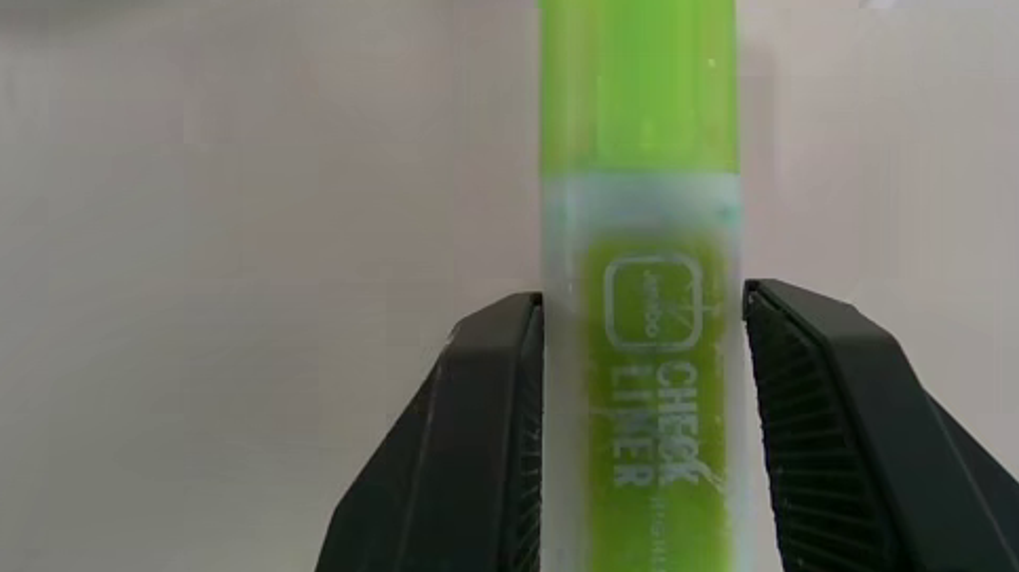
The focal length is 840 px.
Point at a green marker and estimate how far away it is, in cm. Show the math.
Pixel: (642, 492)
Opposite edges: (548, 334), (740, 329)
Span in the image = sqrt((740 - 548)**2 + (334 - 329)**2) = 192 px
True span ~ 2.1 cm
Distance = focal length * true span / span in the image = 840 * 2.1 / 192 = 9.2 cm
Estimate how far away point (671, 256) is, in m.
0.091
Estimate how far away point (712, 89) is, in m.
0.094
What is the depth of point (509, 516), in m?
0.062
